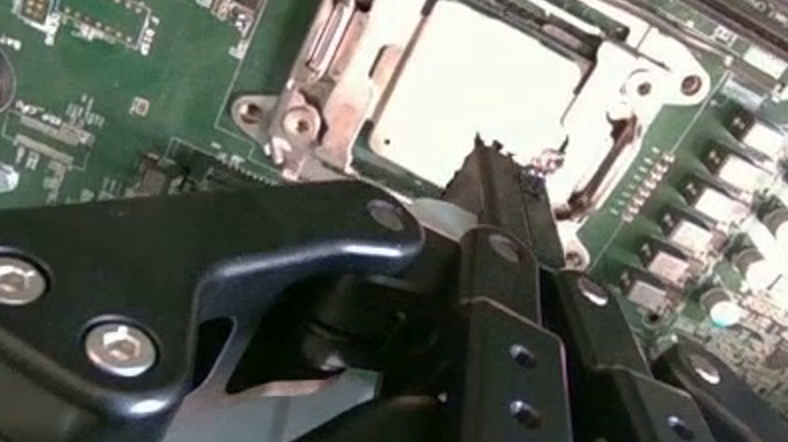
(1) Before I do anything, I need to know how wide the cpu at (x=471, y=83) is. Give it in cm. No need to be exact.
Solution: 4
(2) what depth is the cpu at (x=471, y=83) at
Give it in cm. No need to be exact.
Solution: 19
